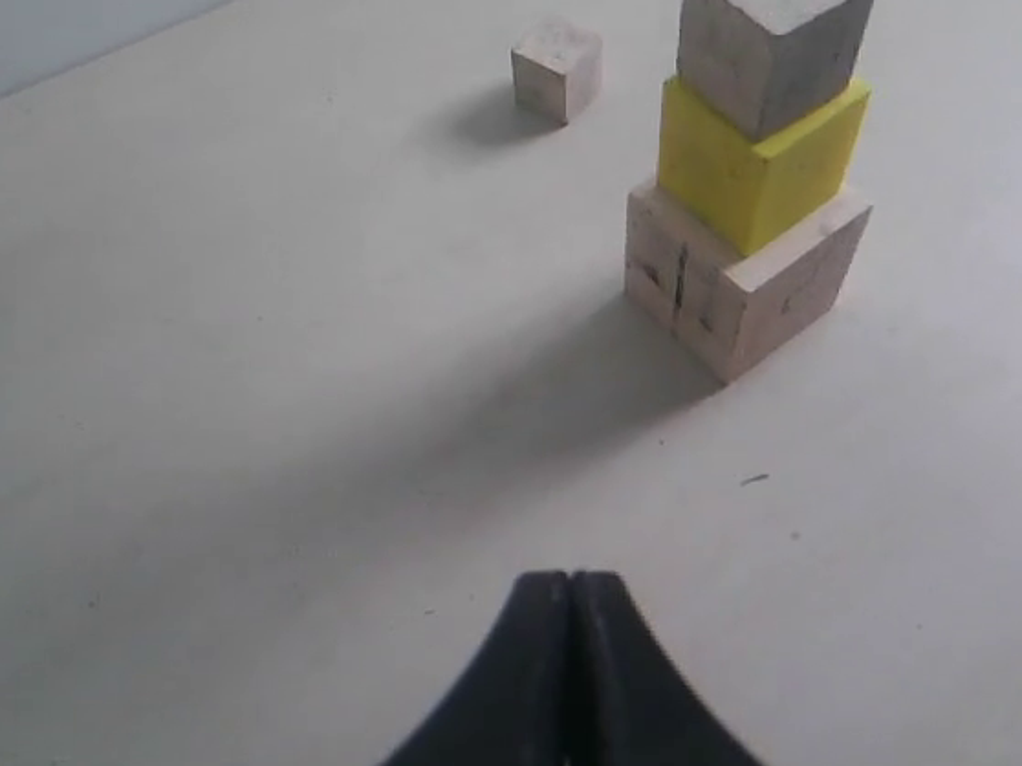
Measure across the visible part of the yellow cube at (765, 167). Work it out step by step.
Real size ≈ 8.1 cm
Edges: (660, 166), (847, 168)
Size in pixels = √((847 - 660)² + (168 - 166)²) = 187 px
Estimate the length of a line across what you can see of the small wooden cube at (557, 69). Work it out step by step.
Real size ≈ 5.9 cm
Edges: (513, 48), (599, 89)
Size in pixels = √((599 - 513)² + (89 - 48)²) = 95 px
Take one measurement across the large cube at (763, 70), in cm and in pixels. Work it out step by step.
Real size ≈ 6.6 cm
Edges: (680, 70), (852, 70)
Size in pixels = 852 - 680 = 172 px
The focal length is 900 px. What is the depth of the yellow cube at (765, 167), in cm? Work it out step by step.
Depth = focal length · real size / size in pixels = 900 · 8.1 / 187 = 39.0 cm
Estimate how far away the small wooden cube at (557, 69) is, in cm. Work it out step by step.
Depth = focal length · real size / size in pixels = 900 · 5.9 / 95 = 55.9 cm
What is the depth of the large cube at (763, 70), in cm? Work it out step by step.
Depth = focal length · real size / size in pixels = 900 · 6.6 / 172 = 34.5 cm
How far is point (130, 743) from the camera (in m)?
0.377
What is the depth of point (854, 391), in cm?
45.4
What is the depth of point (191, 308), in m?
0.489
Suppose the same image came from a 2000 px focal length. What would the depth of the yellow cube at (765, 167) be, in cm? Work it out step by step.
Depth = focal length · real size / size in pixels = 2000 · 8.1 / 187 = 86.6 cm
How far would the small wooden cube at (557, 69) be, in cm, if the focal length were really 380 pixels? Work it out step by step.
Depth = focal length · real size / size in pixels = 380 · 5.9 / 95 = 23.6 cm
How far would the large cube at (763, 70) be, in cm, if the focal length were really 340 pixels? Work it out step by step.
Depth = focal length · real size / size in pixels = 340 · 6.6 / 172 = 13.0 cm
